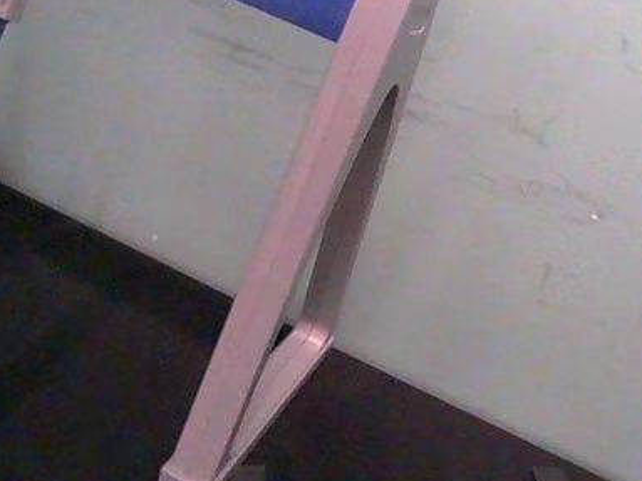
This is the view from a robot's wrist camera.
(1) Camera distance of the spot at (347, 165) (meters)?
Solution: 0.272 metres.
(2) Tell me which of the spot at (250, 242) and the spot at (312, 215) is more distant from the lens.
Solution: The spot at (250, 242).
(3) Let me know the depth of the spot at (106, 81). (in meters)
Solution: 0.456 metres.
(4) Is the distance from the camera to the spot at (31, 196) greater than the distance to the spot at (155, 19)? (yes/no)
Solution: Yes.
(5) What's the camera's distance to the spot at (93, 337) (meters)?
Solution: 0.377 metres.
